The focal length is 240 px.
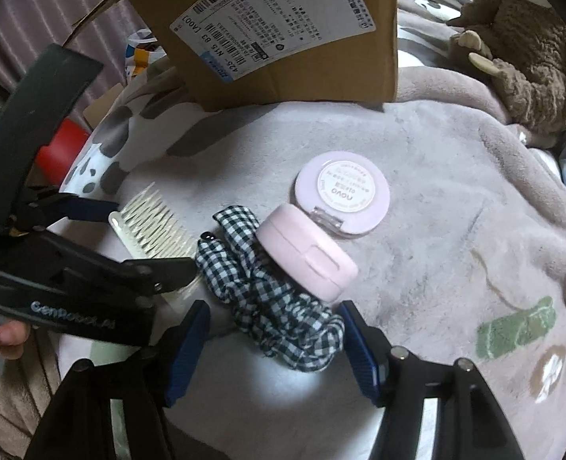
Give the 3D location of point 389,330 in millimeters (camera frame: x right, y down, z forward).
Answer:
(55, 51, 110)

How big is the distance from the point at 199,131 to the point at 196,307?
151mm

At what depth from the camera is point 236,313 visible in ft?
0.353

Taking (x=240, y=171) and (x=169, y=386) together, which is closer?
(x=169, y=386)

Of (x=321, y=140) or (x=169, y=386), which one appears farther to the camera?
(x=321, y=140)

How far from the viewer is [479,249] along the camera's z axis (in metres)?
0.114

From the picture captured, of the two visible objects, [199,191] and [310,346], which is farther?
[199,191]

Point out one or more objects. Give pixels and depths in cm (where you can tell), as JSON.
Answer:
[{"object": "round lilac compact", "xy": [342, 193], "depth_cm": 14.0}, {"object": "black-and-white checked scrunchie", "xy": [271, 299], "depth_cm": 9.8}, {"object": "cardboard box", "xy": [275, 37]}, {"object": "brown plush toy", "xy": [532, 61]}, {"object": "pink rounded case", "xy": [304, 257], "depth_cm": 9.5}]

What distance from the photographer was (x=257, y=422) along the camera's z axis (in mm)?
98

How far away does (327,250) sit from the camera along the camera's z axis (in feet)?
0.315

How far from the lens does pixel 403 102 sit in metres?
0.167

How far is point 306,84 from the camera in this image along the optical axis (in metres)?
0.167

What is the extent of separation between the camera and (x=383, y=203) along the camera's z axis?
0.442ft

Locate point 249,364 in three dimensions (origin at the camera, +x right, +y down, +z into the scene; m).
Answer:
(-0.017, 0.069, 0.111)

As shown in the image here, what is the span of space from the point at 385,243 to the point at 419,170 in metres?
0.060

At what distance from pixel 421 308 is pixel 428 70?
20.3 centimetres

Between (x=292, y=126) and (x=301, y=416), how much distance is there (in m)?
0.187

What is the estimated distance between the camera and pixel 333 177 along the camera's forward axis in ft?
0.476
